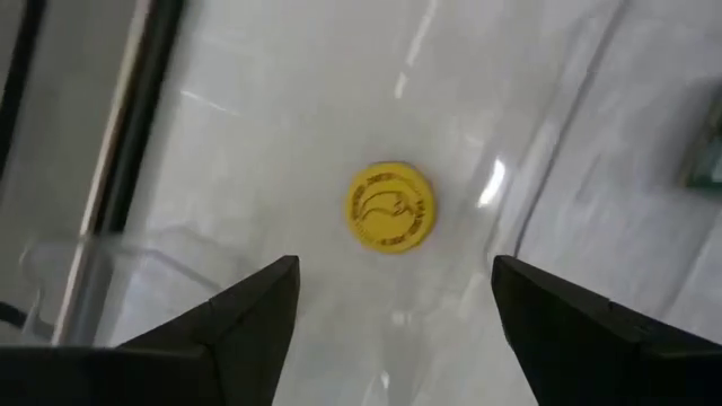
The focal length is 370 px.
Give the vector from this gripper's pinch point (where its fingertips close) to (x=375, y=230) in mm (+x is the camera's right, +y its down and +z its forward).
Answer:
(-4, -7, 80)

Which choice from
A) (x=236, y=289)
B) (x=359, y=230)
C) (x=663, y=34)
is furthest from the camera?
(x=663, y=34)

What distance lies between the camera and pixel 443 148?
287mm

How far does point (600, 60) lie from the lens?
0.267m

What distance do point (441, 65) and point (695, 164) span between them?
0.191 m

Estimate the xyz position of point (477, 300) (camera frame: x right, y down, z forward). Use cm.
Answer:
(9.3, 7.7, 29.8)

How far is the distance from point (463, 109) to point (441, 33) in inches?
2.38

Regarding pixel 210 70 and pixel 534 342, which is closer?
pixel 534 342

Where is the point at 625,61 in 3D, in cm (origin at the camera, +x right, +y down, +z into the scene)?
(19.2, -10.7, 26.6)

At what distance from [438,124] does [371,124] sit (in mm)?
52

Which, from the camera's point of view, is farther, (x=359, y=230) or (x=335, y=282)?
(x=335, y=282)

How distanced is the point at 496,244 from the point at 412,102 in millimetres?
131

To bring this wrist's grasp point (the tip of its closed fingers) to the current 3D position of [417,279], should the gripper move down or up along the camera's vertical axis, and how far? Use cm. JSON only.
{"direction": "down", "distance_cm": 4.1}

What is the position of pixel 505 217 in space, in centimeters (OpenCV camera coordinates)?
(11.2, 0.8, 28.8)

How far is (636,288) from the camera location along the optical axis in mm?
283

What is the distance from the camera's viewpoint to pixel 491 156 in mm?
284

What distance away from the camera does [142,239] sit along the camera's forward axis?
1.065ft

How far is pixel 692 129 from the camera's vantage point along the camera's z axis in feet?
0.871

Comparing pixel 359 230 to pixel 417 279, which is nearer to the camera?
pixel 359 230

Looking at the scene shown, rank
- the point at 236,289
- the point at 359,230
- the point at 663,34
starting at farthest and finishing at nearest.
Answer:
the point at 663,34
the point at 359,230
the point at 236,289

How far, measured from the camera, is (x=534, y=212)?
0.935 ft

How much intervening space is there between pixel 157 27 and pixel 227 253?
19.2cm

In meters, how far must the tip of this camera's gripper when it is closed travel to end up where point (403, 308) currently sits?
0.208

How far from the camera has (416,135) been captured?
0.947 ft

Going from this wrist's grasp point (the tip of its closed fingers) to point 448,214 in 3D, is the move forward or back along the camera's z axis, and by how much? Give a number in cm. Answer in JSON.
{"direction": "forward", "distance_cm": 18.3}

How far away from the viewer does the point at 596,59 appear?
26.8cm

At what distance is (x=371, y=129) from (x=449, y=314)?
16.4 centimetres
